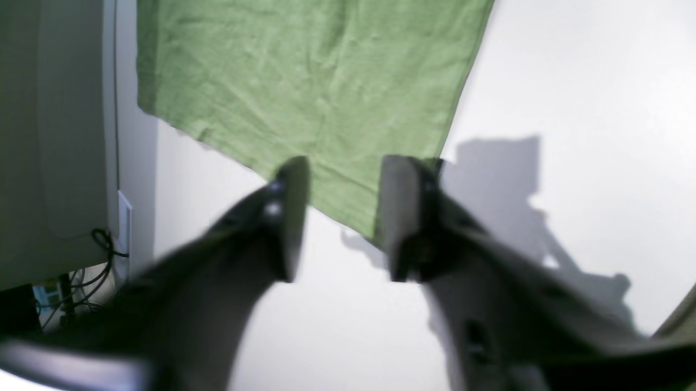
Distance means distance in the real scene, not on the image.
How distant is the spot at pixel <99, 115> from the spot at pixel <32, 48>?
I get 0.135 metres.
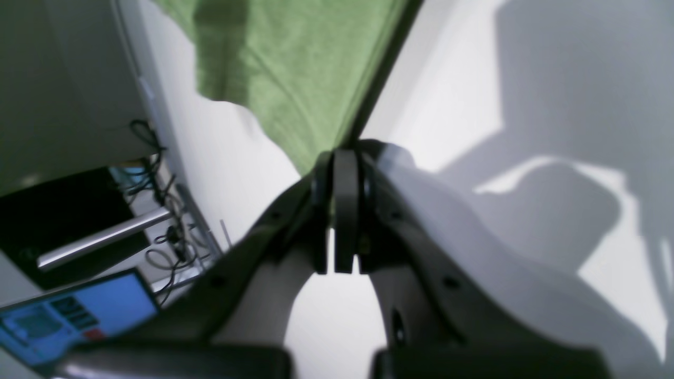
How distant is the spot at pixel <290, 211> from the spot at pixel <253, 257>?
I get 0.021 metres.
